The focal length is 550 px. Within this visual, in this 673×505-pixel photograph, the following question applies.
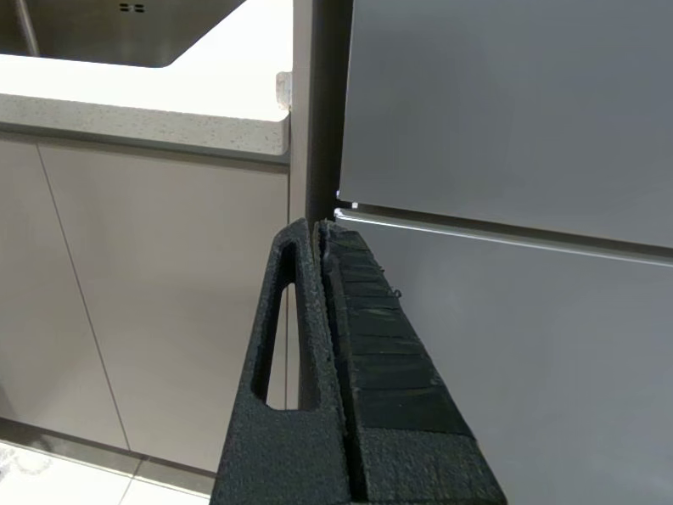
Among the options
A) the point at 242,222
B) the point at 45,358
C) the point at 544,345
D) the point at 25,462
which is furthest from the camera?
the point at 25,462

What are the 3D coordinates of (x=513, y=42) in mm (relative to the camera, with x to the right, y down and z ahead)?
(124, -149, 407)

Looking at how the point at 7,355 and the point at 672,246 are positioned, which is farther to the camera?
the point at 7,355

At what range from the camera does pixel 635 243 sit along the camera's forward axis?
0.479 meters

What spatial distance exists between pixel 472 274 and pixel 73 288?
55.5 centimetres

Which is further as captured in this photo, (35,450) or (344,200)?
(35,450)

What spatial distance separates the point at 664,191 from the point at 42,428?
45.34 inches

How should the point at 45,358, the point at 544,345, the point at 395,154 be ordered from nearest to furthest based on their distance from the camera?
1. the point at 395,154
2. the point at 544,345
3. the point at 45,358

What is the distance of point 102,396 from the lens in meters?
0.910

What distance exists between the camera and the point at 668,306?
0.496 m

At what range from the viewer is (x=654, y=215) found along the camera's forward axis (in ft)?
1.519

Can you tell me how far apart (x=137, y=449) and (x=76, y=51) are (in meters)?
0.763

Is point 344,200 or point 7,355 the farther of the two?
point 7,355

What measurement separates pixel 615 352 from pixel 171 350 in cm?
57.0

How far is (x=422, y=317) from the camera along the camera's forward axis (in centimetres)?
55.6

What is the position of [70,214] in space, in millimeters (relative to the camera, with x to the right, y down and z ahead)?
(-342, -49, 670)

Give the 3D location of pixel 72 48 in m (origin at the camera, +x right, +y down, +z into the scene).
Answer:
(-0.499, -0.386, 0.987)

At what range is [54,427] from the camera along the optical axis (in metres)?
1.006

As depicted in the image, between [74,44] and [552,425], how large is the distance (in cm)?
99.4

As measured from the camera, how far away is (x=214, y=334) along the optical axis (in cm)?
75.4

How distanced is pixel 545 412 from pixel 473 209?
25.3cm

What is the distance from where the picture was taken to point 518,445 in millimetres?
636

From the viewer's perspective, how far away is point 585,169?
0.451m
